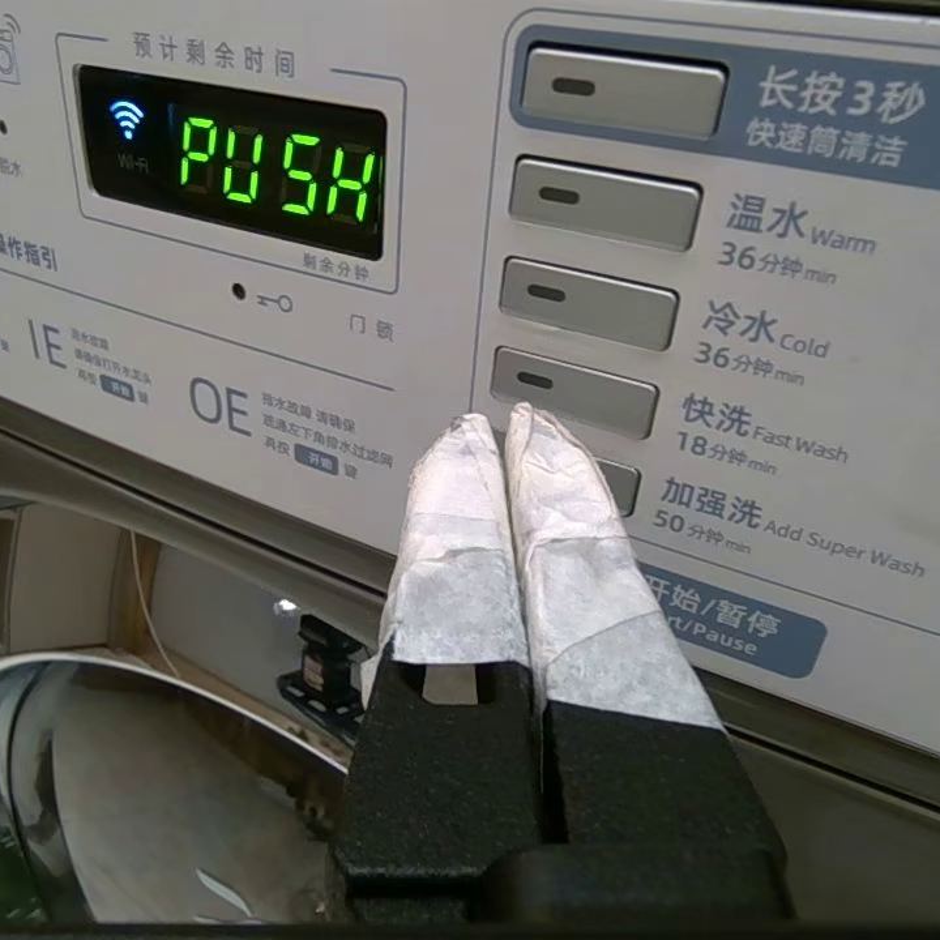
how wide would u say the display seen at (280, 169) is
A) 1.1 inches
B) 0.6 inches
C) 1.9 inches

A

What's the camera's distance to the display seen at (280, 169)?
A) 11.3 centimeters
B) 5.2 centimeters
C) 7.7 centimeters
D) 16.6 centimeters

D

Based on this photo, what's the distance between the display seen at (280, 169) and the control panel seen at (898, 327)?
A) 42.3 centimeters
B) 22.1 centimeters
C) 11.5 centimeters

C

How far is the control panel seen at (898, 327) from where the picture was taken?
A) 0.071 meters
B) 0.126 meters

B

